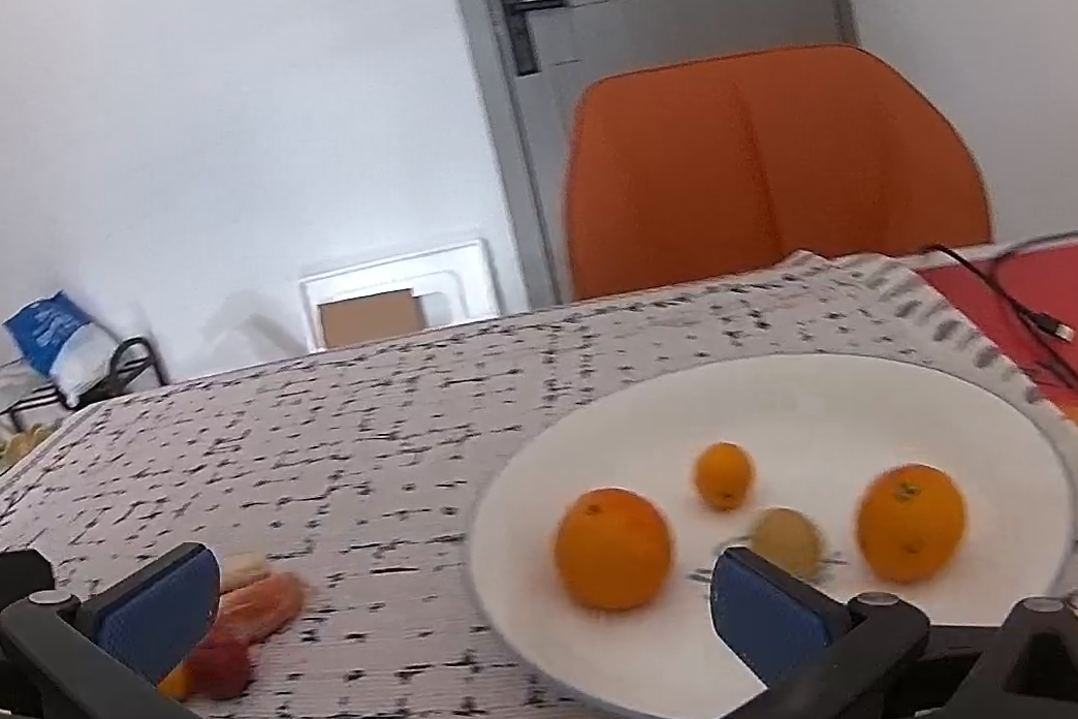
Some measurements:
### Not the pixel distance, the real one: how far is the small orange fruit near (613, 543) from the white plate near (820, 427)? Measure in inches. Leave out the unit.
4.6

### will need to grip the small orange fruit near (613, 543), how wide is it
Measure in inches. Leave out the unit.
1.5

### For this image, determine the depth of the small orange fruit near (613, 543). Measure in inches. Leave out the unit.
9.4

